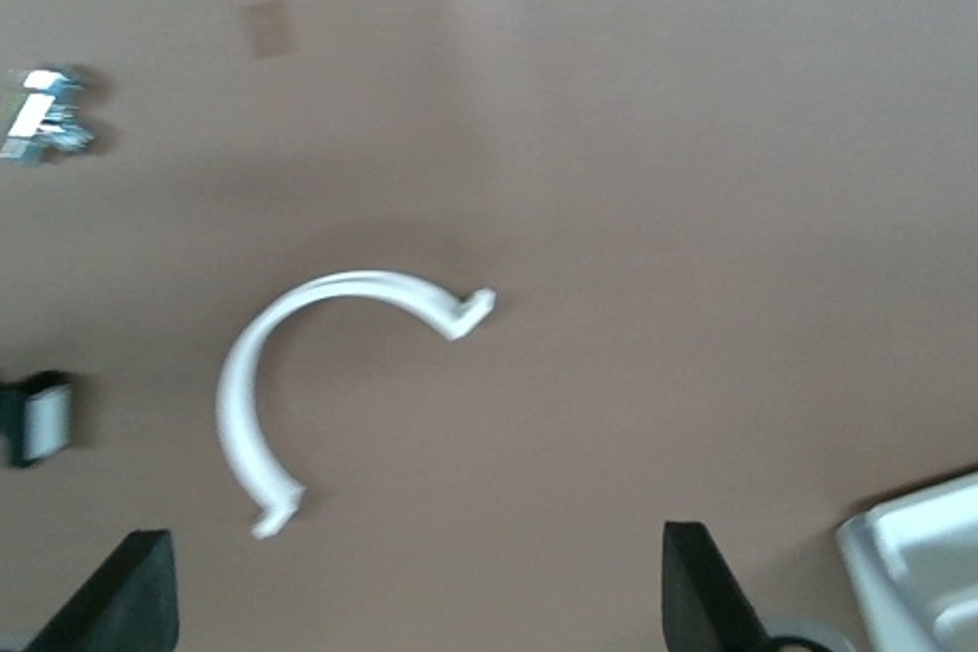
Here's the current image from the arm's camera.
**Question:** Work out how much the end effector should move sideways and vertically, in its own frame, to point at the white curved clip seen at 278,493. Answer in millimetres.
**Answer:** Left by 109 millimetres; down by 125 millimetres.

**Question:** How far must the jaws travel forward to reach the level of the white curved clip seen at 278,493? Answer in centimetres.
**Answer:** Around 32.3 centimetres.

